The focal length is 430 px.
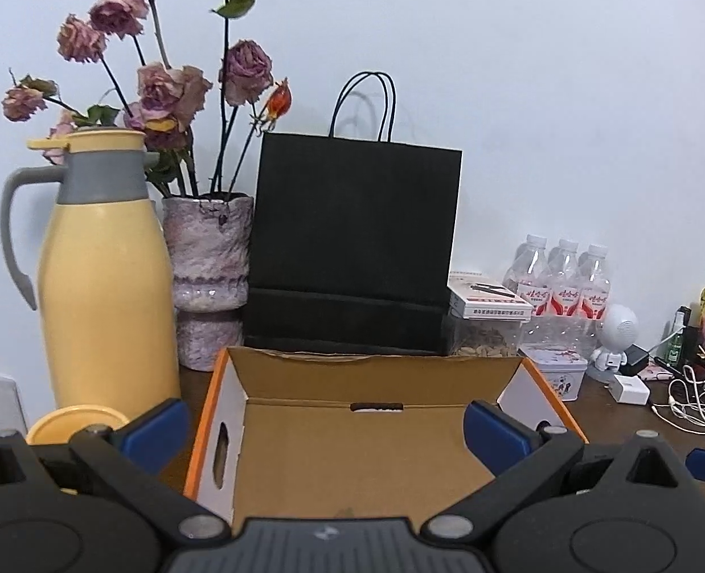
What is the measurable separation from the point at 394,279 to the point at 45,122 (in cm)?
64.8

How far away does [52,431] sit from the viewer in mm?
277

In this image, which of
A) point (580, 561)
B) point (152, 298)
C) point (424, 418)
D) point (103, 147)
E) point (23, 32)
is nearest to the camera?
point (580, 561)

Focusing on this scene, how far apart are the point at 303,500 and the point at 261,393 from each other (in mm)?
136

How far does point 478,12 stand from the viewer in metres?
0.54

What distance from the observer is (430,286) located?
0.53 m

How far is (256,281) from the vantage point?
21.05 inches

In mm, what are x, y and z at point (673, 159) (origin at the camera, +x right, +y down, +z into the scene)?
(613, -245, 604)

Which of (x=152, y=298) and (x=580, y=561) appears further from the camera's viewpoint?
(x=152, y=298)

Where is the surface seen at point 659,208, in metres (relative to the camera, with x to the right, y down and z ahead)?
(0.577, -0.151, 0.629)

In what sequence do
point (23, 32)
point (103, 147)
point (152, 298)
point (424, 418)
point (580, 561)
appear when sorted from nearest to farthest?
point (580, 561)
point (103, 147)
point (152, 298)
point (424, 418)
point (23, 32)

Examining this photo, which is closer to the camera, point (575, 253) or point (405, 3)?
point (405, 3)

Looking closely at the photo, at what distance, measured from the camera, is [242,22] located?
0.54 metres

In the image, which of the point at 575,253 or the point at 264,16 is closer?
the point at 264,16

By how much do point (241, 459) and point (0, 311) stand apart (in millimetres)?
681

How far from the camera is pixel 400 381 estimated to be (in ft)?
1.44

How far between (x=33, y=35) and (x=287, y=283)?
675mm

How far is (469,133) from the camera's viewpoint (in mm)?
596

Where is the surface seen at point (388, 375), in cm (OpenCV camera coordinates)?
(3.8, 9.3, 43.4)

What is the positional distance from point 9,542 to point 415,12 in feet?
2.28

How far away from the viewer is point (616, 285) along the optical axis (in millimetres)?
667

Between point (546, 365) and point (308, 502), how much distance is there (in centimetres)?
39.0

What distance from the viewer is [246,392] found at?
426 mm
